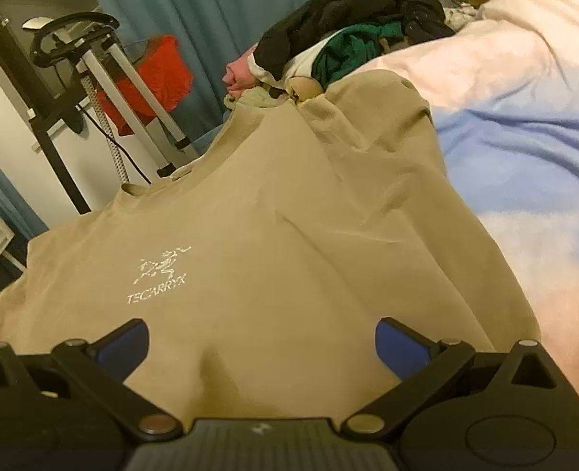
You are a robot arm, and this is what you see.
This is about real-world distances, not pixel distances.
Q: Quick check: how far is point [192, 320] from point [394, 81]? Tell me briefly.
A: The distance from point [192, 320] to point [394, 81] is 23 centimetres.
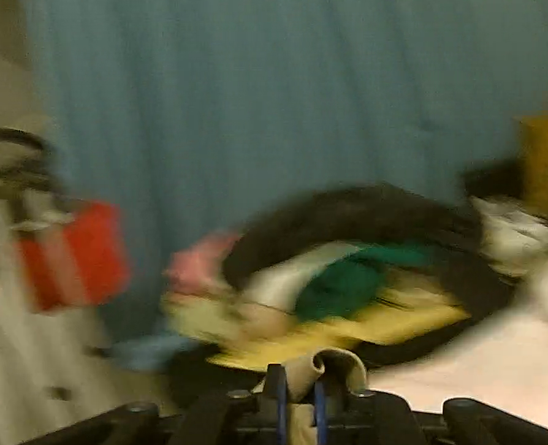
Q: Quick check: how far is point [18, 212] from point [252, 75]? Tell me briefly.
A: The distance from point [18, 212] to point [252, 75] is 75 centimetres.
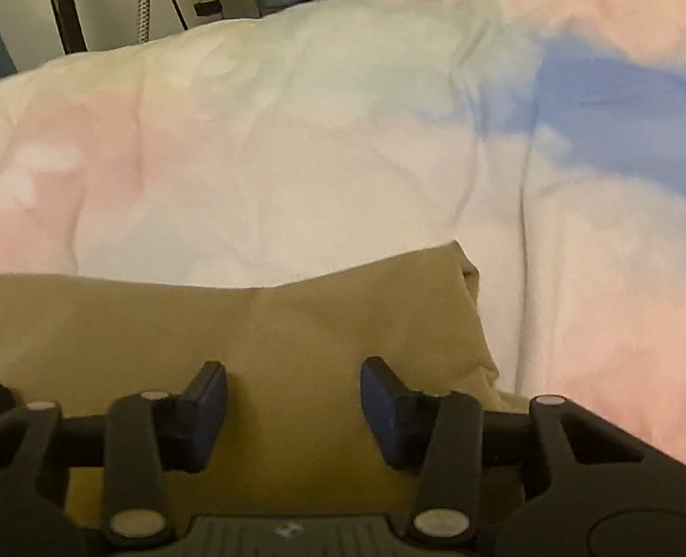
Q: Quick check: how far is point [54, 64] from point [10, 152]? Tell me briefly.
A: The distance from point [54, 64] to point [10, 152] is 17 centimetres.
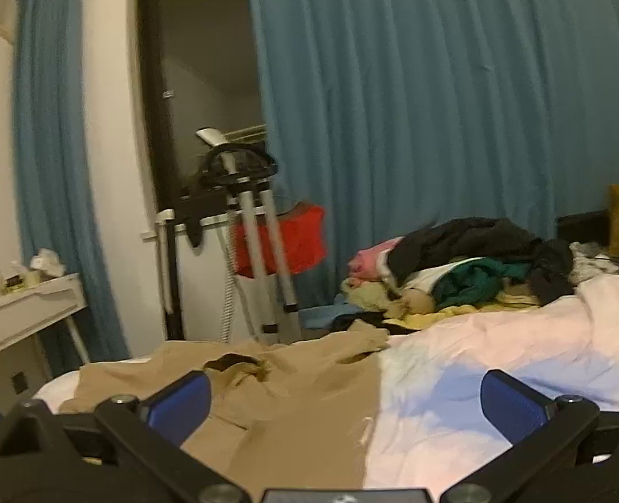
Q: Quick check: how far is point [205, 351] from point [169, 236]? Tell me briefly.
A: The distance from point [205, 351] to point [169, 236] is 67 centimetres.
